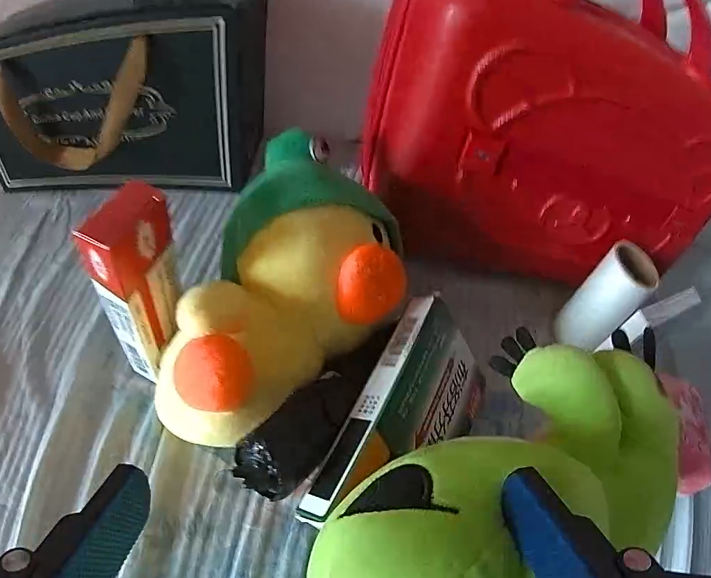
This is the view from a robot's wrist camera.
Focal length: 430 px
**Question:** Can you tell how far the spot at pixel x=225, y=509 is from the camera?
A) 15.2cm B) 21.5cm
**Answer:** B

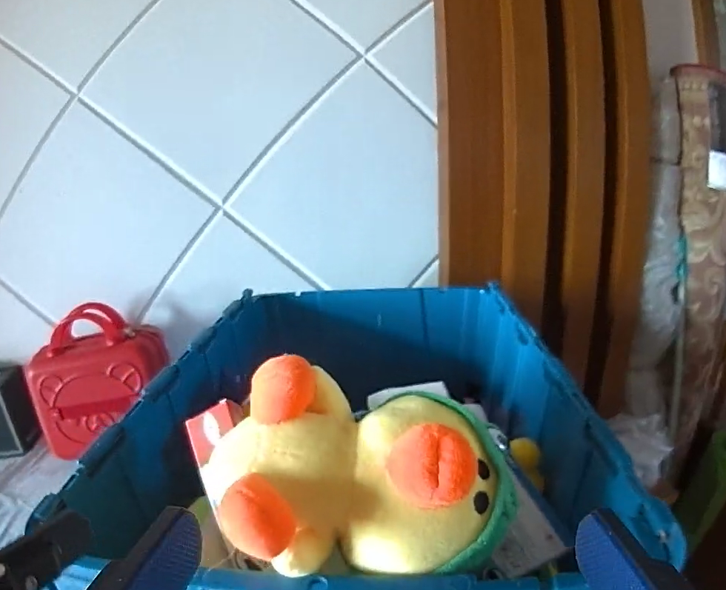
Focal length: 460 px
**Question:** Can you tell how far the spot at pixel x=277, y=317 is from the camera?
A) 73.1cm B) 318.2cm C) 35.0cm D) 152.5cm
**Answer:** A

